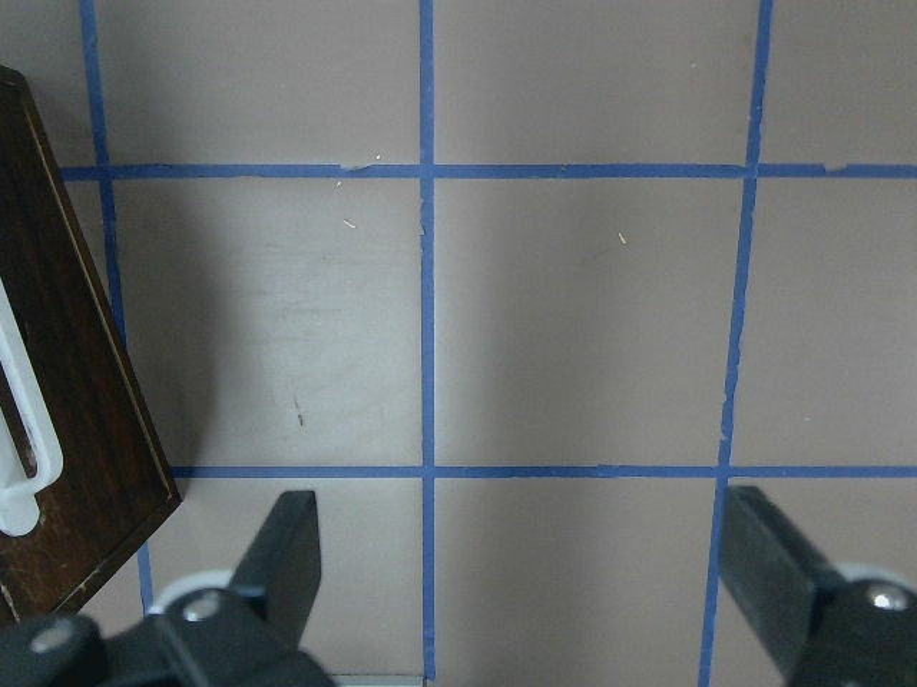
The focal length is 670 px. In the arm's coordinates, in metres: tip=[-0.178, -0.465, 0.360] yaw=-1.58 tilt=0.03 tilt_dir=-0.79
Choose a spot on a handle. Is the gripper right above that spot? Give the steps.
Handle: at (20, 514)
Where the gripper would land: (487, 304)
Offset right in the picture ≈ -0.258 m
Offset up in the picture ≈ -0.087 m
Picture right, in the arm's axes = (cos(yaw), sin(yaw)) = (cos(-1.58), sin(-1.58)) = (-0.009, -1.000)
Picture up, in the arm's axes = (-sin(yaw), cos(yaw)) = (1.000, -0.009)
Move = offset right × picture right + offset up × picture up = -0.258 × (-0.009, -1.000) + (-0.087) × (1.000, -0.009) = (-0.085, 0.259) m
Target = tip + move = (-0.178, -0.465) + (-0.085, 0.259) = (-0.263, -0.206) m
Distance to move = √((-0.085)² + 0.259²) = 0.273 m
Lined up (within 0.02 m)? 0.273 ≥ 0.02, so no
